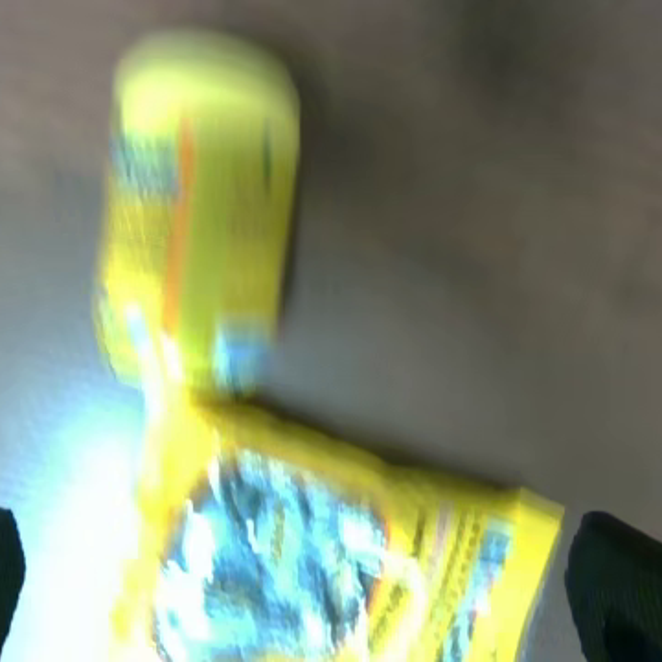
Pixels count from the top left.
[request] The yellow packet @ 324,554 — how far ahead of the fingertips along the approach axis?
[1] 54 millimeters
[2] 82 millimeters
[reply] 2
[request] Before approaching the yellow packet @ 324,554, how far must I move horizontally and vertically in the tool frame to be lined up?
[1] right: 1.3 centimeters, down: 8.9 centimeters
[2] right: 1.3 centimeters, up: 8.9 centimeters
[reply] 1
